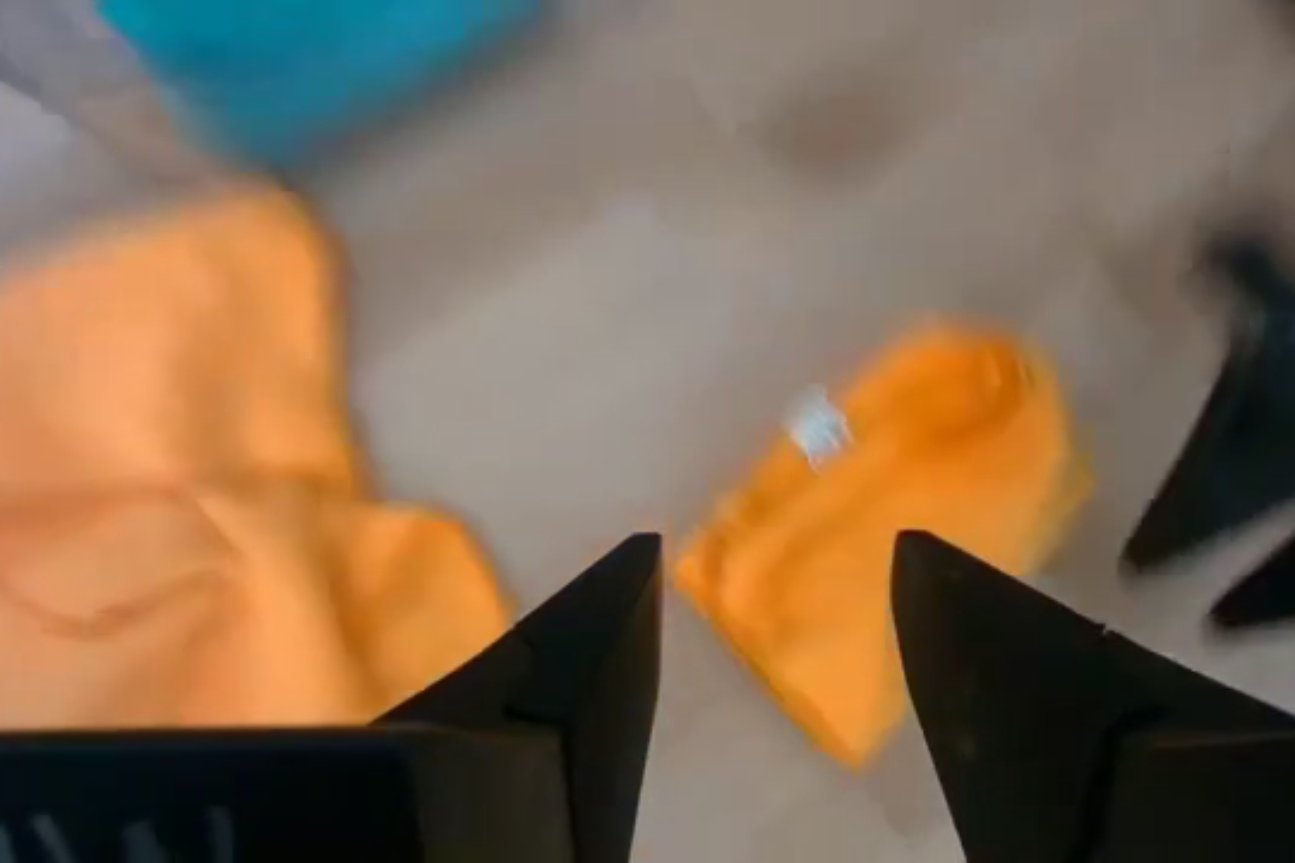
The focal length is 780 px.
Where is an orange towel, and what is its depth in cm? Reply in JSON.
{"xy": [941, 456], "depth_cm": 29.8}
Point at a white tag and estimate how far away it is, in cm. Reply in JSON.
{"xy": [818, 423], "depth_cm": 29.9}
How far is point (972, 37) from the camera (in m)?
0.367
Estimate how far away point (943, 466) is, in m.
0.298
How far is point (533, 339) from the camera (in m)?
0.316
